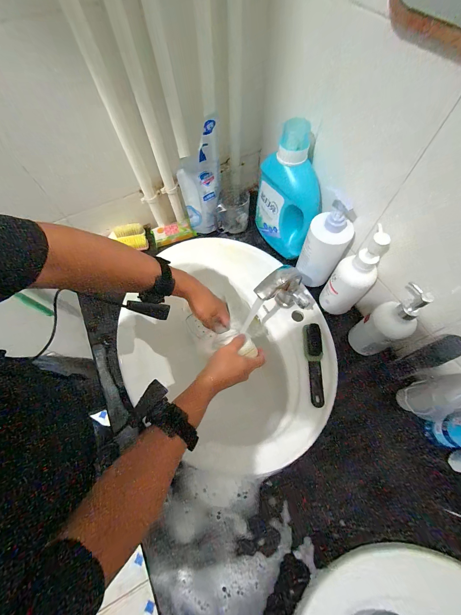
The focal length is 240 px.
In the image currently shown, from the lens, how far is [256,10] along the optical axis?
16.50 inches

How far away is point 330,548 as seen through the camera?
38.7 centimetres

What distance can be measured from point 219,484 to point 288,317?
1.147 feet

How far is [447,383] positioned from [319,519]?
0.32m

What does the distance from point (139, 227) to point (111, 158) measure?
171mm

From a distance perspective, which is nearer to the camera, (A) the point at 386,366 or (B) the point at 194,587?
(B) the point at 194,587

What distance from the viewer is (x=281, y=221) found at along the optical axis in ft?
1.86

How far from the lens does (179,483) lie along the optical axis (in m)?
0.43

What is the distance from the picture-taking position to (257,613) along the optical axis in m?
0.36

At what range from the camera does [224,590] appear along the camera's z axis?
37.4 cm

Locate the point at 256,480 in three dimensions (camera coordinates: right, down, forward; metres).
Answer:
(0.046, 0.307, 0.430)

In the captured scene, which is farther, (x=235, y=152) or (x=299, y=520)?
(x=235, y=152)

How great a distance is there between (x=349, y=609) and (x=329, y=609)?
0.096ft

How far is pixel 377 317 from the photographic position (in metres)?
0.44

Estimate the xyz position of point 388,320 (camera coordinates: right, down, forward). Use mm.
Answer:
(277, 23, 425)

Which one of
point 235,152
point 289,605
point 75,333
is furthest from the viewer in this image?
point 75,333

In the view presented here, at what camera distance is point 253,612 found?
0.36 metres

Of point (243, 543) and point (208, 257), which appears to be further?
point (208, 257)

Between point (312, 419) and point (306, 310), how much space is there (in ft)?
0.74

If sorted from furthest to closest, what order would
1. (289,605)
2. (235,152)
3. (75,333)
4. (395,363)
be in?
(75,333) > (235,152) > (395,363) > (289,605)

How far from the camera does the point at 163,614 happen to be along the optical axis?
365 millimetres

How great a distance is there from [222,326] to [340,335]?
0.27 metres

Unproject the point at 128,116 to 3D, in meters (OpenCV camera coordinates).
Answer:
(-0.203, -0.381, 0.483)
